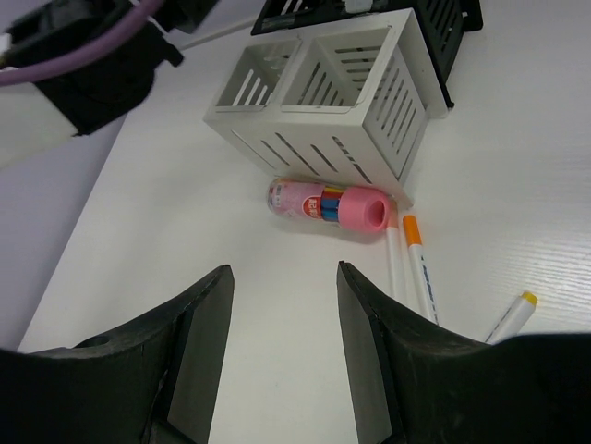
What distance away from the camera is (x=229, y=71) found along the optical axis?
374mm

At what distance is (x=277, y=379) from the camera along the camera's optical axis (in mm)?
357

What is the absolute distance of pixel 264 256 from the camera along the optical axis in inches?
16.83

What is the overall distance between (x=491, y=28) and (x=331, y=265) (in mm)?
300

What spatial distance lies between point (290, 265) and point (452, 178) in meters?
0.187

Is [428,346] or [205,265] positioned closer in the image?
[428,346]

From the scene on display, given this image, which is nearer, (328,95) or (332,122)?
(332,122)

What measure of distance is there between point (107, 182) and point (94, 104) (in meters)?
0.572

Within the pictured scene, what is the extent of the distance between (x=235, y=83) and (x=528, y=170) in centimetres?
28.4

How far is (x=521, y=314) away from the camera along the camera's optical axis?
261 mm

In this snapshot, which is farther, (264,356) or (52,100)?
(264,356)

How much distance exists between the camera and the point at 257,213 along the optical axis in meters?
0.462

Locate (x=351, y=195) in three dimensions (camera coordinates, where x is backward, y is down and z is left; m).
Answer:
(-0.341, -0.027, -0.050)

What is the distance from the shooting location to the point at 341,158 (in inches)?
12.38

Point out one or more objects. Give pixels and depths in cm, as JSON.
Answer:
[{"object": "orange-capped stick", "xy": [420, 268], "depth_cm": 31.5}, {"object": "pink cylinder", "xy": [323, 204], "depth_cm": 35.9}]

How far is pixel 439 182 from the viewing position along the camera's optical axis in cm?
34.3

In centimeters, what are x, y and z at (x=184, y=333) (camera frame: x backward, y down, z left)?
(-8.5, 2.5, 2.6)

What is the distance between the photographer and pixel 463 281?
29.8 centimetres
